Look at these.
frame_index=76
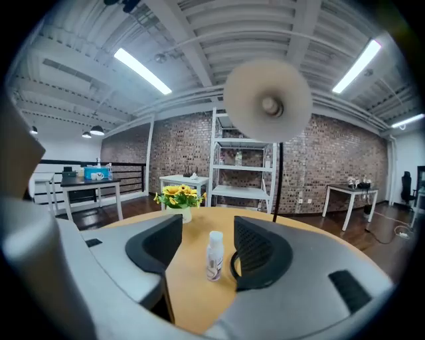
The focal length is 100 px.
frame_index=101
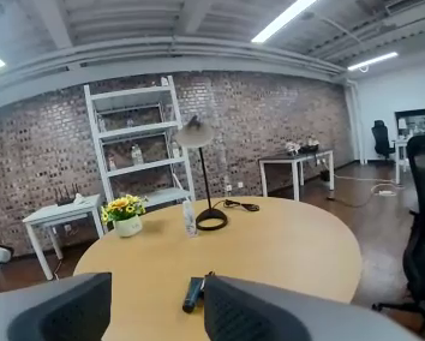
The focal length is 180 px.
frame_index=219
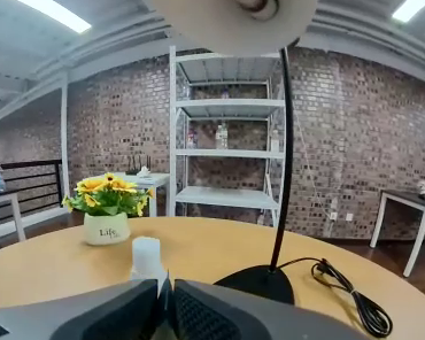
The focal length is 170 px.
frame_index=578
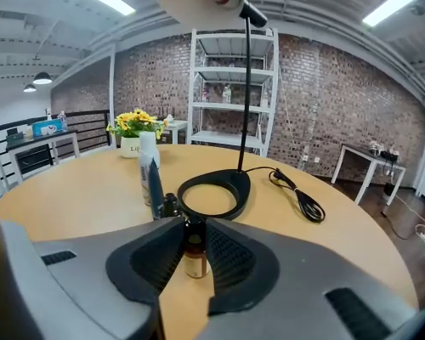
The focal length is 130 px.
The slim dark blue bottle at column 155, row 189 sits 0.6 feet from the camera.
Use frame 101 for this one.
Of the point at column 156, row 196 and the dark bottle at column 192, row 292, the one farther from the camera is the point at column 156, row 196.
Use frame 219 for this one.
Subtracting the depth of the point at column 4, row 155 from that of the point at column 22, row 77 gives -1.7 feet.
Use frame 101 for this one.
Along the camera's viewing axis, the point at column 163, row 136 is 8.7 feet out.
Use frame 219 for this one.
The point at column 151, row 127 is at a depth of 7.4 feet.
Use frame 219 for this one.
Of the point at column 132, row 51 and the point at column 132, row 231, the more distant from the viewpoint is the point at column 132, row 51.
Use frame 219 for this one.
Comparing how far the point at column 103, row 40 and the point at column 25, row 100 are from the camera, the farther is the point at column 25, row 100.
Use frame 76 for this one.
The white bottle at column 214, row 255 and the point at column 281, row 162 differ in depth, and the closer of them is the white bottle at column 214, row 255.
